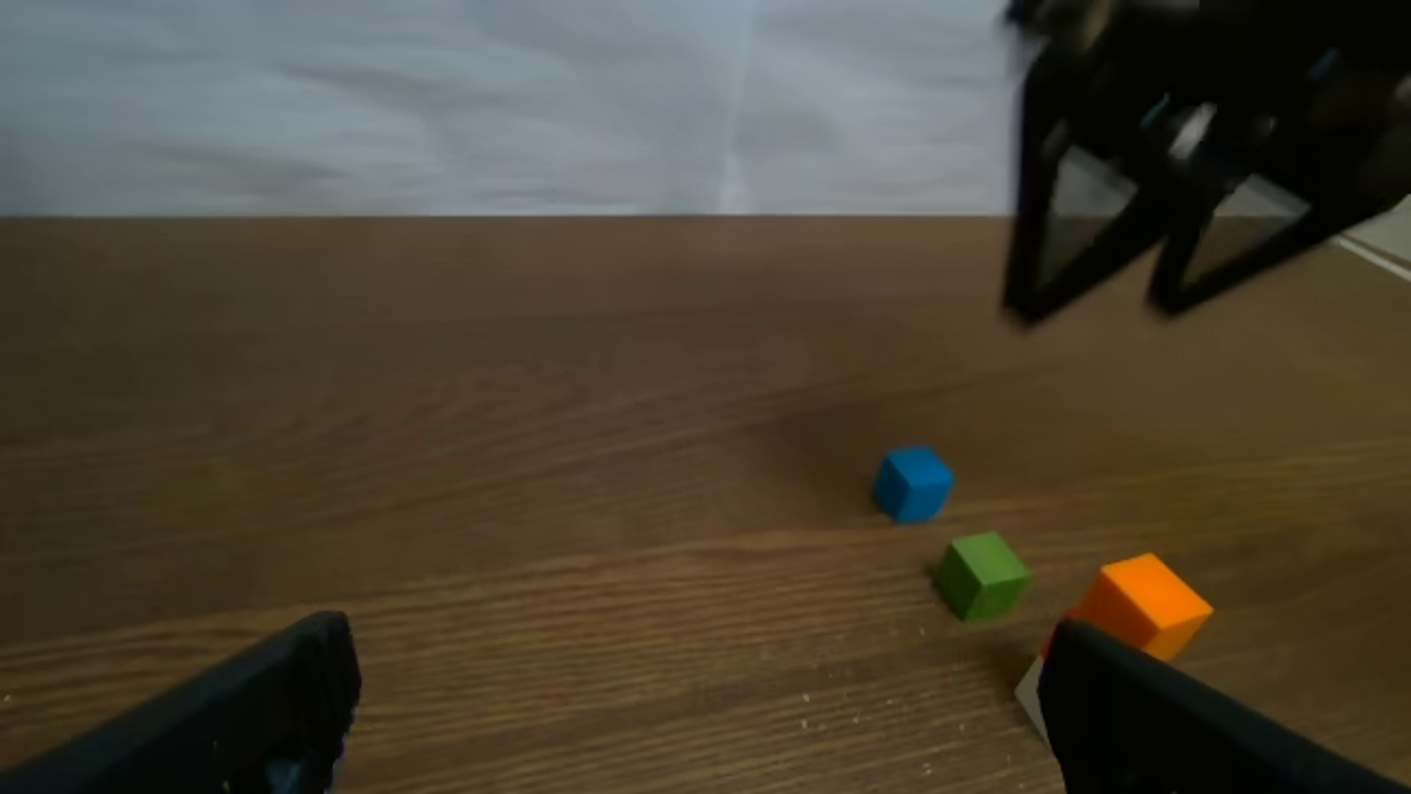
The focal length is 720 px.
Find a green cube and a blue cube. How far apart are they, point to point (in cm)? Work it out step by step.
Green cube: pixel (979, 574), depth ≈ 31.0 cm
Blue cube: pixel (913, 484), depth ≈ 35.4 cm
Gap in the image plane ≈ 3.8 cm
Depth gap = 35.4 − 31.0 = 4.4 cm
Distance = √(gap in the image plane² + depth gap²) = √(3.8² + 4.4²) = 5.8 cm
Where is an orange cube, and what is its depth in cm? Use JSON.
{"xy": [1145, 605], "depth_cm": 24.4}
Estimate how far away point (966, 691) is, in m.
0.289
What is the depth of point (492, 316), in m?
0.477
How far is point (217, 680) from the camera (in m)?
0.076
